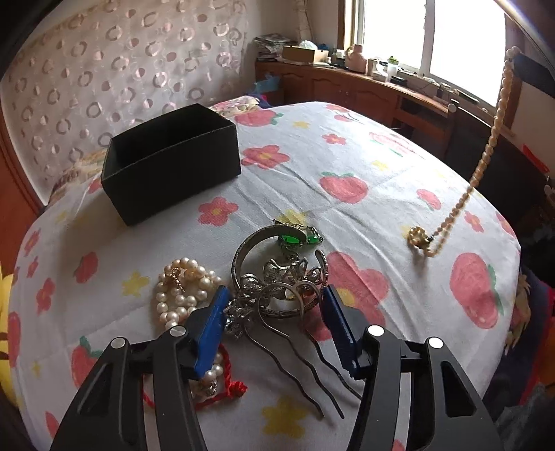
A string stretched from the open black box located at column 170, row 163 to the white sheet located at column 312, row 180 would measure 14 cm.
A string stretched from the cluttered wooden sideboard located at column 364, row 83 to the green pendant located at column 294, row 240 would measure 140 cm.
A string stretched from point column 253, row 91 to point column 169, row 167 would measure 178 cm.
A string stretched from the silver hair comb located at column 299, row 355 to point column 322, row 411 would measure 4 cm.
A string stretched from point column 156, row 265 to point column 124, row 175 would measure 8 cm.
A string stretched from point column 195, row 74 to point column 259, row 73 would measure 64 cm.
